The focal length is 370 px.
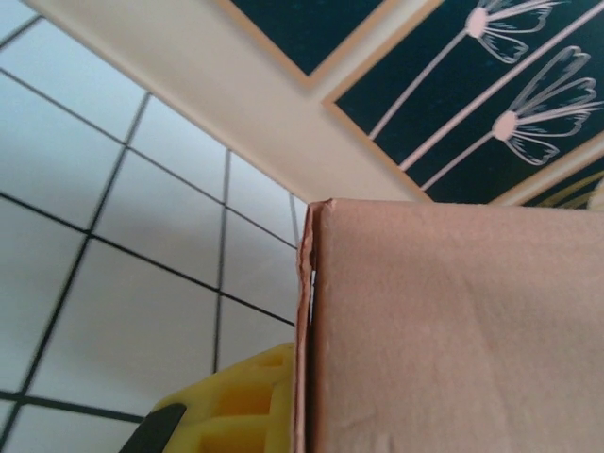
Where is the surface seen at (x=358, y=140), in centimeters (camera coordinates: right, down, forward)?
(7.4, -11.3, 47.9)

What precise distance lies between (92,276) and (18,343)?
0.053 meters

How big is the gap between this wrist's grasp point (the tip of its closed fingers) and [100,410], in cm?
14.2

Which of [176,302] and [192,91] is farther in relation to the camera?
[192,91]

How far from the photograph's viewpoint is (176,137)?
36.2cm

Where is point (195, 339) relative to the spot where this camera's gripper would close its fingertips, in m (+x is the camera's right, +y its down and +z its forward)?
(-0.070, 0.039, 0.151)

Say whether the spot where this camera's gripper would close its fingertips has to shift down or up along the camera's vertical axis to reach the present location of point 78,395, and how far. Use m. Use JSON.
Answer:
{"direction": "down", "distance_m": 0.046}

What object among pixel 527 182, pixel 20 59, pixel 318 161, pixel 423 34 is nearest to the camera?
pixel 20 59

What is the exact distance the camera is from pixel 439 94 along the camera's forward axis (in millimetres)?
447

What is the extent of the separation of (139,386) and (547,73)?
52.6 cm

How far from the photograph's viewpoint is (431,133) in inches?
19.01

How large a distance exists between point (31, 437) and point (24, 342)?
4.2 centimetres

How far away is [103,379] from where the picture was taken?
0.189 m

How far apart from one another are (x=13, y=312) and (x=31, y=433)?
56 millimetres

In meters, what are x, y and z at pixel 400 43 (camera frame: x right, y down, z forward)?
(0.109, -0.200, 0.401)

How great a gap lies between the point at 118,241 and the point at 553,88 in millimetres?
513

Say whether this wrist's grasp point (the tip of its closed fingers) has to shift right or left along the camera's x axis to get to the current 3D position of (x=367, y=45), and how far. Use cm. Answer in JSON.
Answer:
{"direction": "right", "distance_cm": 7.1}

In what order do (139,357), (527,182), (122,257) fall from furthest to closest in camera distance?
(527,182)
(122,257)
(139,357)

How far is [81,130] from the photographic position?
10.84 inches

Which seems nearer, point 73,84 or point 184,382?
point 184,382

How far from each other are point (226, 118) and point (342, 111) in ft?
0.455

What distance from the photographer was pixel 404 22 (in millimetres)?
385

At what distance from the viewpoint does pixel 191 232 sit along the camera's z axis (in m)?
0.301

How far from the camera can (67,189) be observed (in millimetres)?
238

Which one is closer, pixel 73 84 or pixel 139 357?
pixel 139 357

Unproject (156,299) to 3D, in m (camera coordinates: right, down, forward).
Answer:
(-0.093, 0.046, 0.240)

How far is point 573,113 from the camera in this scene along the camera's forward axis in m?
0.483
